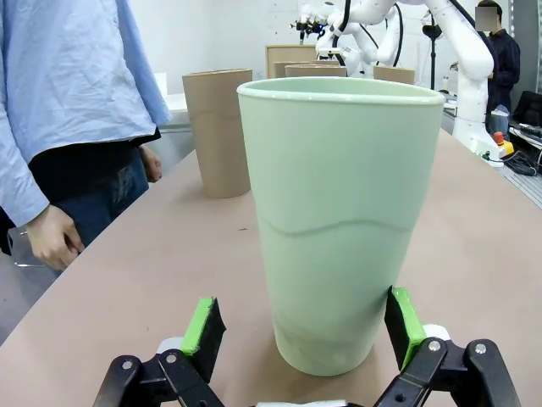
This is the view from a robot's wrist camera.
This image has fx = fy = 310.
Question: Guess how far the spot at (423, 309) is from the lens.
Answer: 212 mm

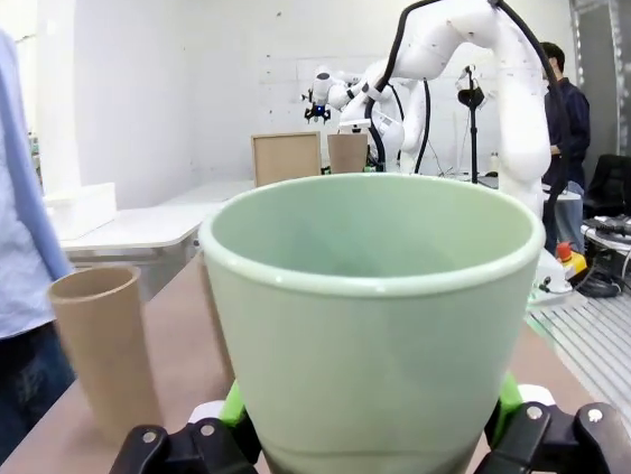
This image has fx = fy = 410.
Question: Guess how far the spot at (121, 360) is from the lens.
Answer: 306 mm

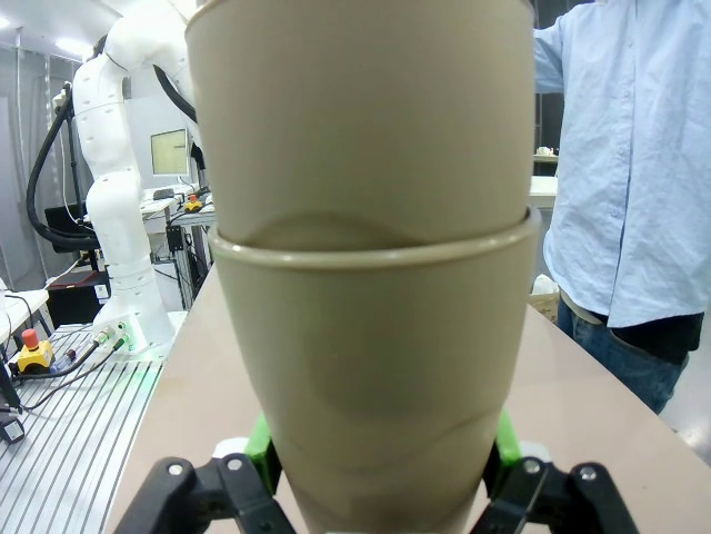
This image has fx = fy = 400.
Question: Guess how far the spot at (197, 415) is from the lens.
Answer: 432 mm

